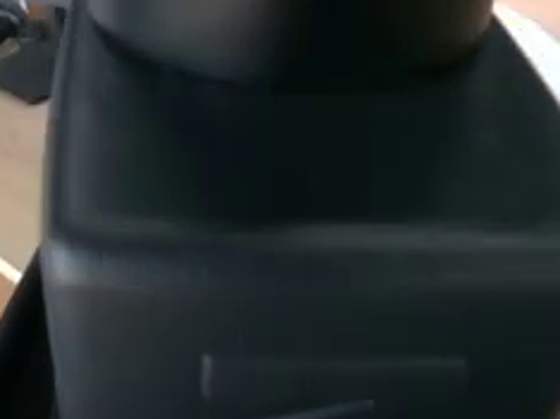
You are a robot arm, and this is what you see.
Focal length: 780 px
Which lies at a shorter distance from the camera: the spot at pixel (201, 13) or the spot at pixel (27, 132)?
spot at pixel (201, 13)
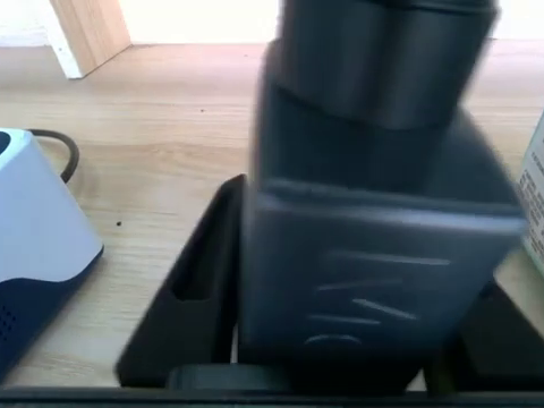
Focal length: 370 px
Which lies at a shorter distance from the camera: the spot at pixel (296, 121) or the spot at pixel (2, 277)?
spot at pixel (296, 121)
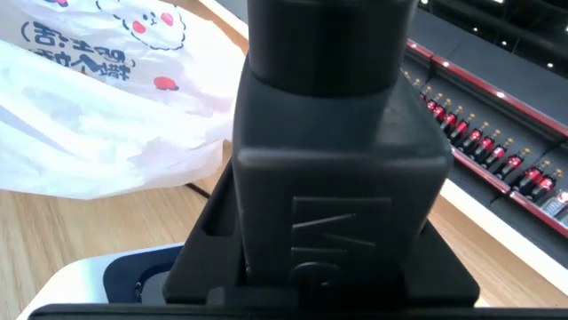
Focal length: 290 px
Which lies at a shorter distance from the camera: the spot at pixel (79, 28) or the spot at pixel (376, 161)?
spot at pixel (376, 161)
